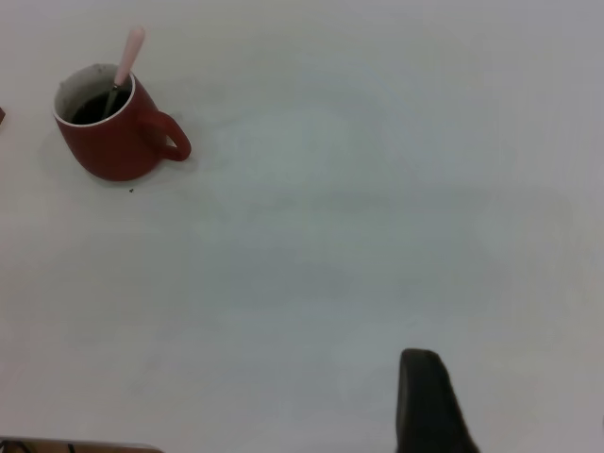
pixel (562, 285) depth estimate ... 20 in
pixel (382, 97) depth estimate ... 24 in
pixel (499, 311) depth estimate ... 19 in
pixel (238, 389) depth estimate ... 19 in
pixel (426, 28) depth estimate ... 26 in
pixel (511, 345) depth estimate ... 19 in
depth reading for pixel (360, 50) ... 26 in
